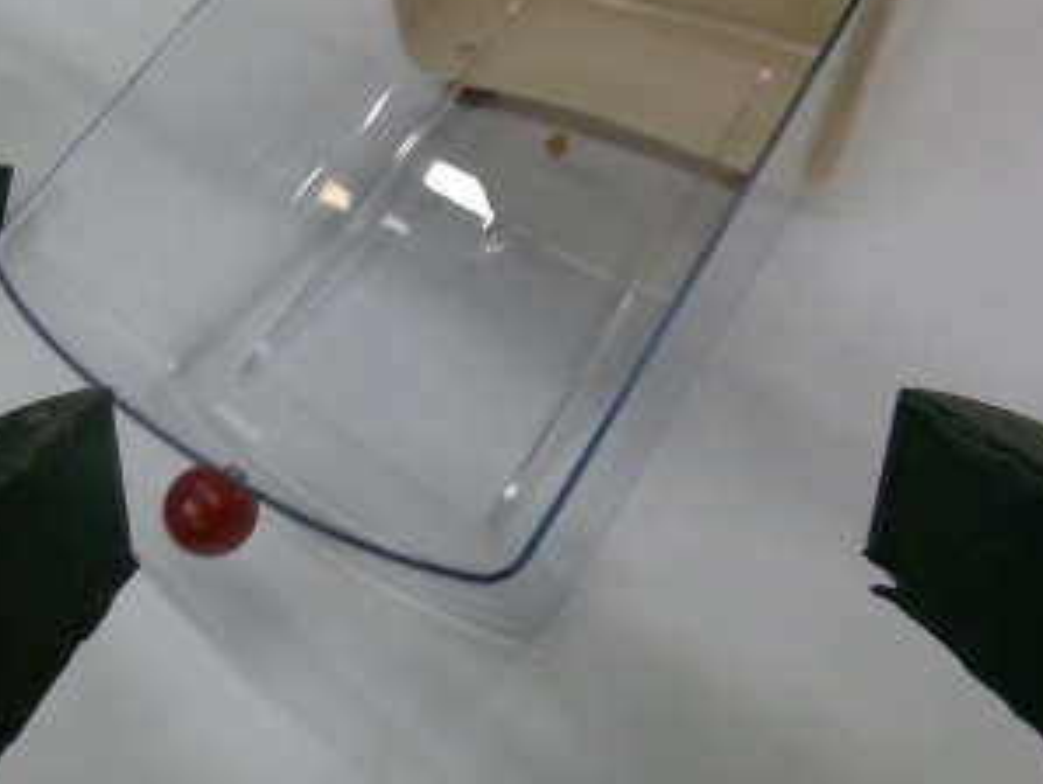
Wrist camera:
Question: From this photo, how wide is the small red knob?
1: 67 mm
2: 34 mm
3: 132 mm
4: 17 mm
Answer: 4

